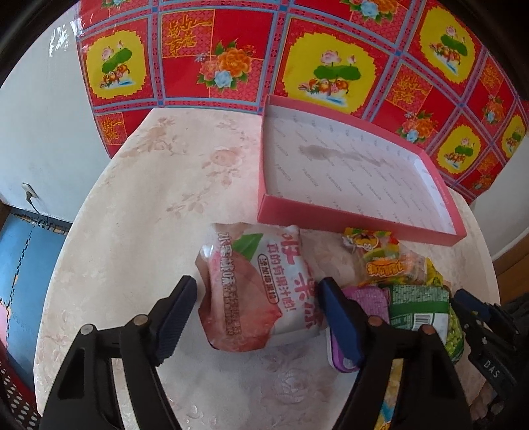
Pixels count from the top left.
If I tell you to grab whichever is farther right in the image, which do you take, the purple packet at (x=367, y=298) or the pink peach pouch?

the purple packet

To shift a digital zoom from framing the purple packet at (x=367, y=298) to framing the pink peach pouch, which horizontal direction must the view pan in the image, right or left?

left

